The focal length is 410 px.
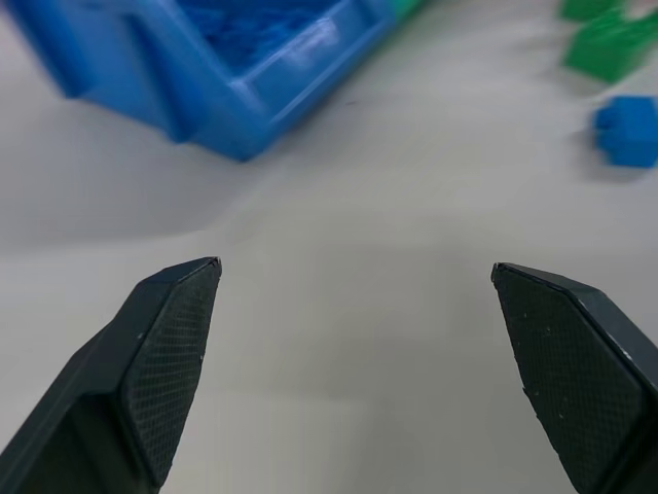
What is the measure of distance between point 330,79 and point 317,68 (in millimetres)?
10

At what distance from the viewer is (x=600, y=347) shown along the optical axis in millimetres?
64

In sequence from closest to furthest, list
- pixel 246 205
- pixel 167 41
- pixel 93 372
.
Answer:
1. pixel 93 372
2. pixel 167 41
3. pixel 246 205

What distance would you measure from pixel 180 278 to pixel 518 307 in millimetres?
72

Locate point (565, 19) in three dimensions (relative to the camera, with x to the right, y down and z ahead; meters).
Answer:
(0.156, -0.151, 0.263)

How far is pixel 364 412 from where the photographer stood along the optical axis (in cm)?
11.0

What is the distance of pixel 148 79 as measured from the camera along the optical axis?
17.1 cm

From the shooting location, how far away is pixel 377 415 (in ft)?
0.355

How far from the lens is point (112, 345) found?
0.062 meters

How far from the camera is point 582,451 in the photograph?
0.220 feet

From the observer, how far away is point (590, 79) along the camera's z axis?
223mm

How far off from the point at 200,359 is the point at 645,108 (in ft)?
0.689

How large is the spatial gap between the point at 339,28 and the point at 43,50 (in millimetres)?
164

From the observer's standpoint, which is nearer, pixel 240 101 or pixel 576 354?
pixel 576 354

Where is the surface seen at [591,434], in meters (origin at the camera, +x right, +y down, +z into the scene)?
(0.043, 0.030, 0.065)

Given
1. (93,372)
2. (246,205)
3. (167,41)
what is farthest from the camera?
(246,205)

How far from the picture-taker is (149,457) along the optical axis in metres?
0.063

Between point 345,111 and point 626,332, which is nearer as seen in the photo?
point 626,332

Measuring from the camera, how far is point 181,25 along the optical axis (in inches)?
5.87

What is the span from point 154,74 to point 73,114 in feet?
0.374

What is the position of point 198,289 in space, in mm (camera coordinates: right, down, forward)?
(-28, 9, 87)

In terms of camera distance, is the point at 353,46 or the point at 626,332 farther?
the point at 353,46

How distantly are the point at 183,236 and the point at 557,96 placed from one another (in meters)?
0.204
